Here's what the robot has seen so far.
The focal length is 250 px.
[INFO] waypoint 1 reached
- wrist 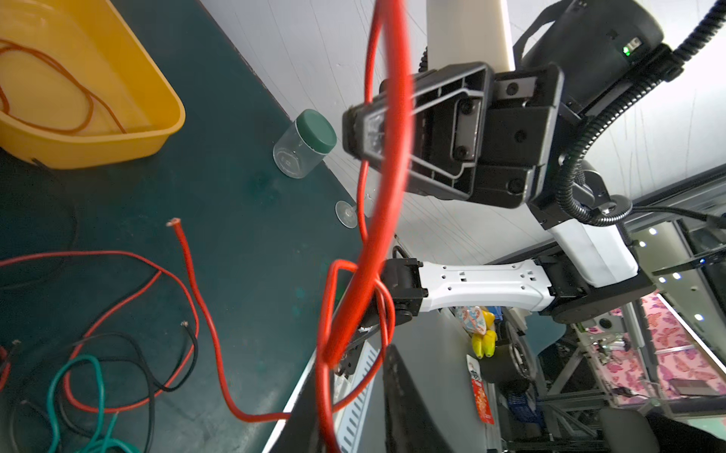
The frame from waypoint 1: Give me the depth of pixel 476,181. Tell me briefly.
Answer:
Pixel 476,181 lies at roughly 5.6 inches from the camera.
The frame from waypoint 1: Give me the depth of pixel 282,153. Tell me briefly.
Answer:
From the lens, pixel 282,153 is about 19.2 inches away.
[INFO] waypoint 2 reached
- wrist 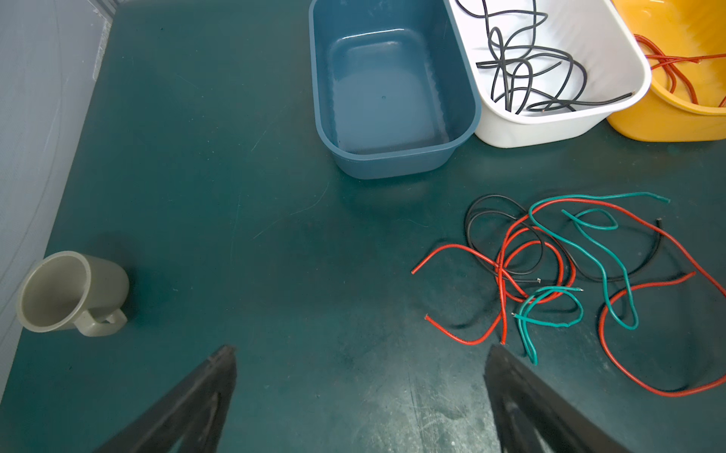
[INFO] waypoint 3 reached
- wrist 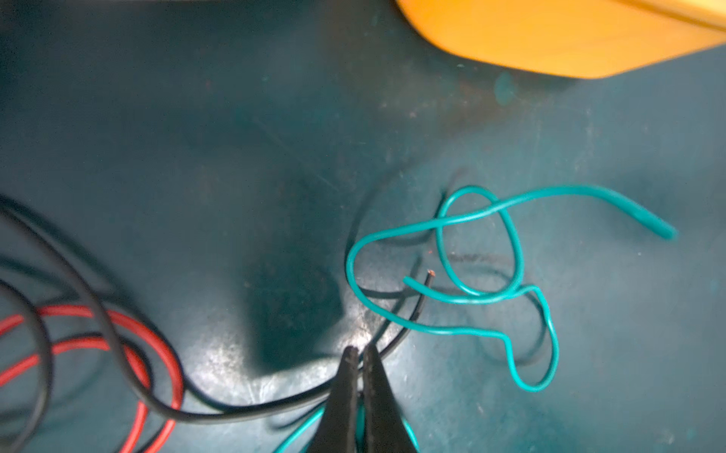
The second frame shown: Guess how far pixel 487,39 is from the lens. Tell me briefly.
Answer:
Along the camera's viewing axis, pixel 487,39 is 13.4 inches out.
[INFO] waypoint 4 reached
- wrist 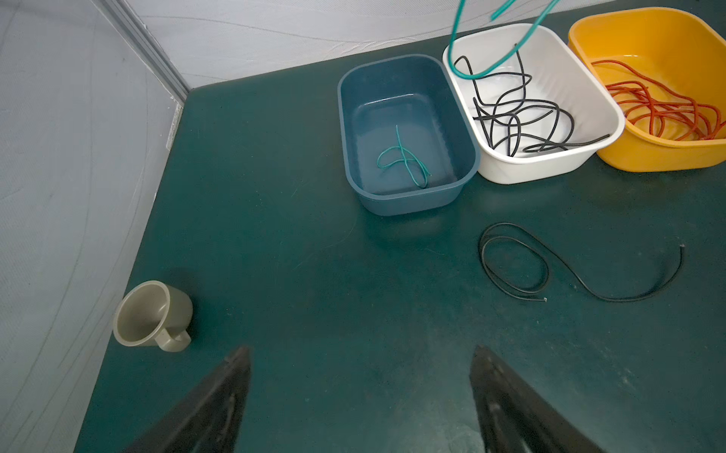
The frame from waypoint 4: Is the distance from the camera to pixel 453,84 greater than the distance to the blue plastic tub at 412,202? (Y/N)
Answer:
Y
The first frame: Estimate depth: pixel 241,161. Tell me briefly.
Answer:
In camera coordinates, pixel 241,161 has a depth of 17.5 inches.
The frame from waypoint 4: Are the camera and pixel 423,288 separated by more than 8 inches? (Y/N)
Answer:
Y
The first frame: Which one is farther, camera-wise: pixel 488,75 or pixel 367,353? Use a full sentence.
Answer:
From the camera's viewpoint, the farther of pixel 488,75 and pixel 367,353 is pixel 367,353.
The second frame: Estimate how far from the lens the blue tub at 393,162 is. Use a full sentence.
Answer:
From where the picture was taken, the blue tub at 393,162 is about 9.9 inches away.
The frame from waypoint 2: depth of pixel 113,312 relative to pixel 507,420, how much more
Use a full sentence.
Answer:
Seen from the camera, pixel 113,312 lies further off than pixel 507,420 by about 6.8 inches.
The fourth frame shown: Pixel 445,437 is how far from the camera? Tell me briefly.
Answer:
Along the camera's viewing axis, pixel 445,437 is 9.6 inches out.
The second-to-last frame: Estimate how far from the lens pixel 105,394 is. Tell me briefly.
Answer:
Along the camera's viewing axis, pixel 105,394 is 3.7 inches out.
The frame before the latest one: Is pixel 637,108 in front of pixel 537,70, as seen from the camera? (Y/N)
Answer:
N
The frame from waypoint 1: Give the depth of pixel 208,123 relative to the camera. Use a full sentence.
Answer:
The distance between the camera and pixel 208,123 comes out to 17.0 inches.
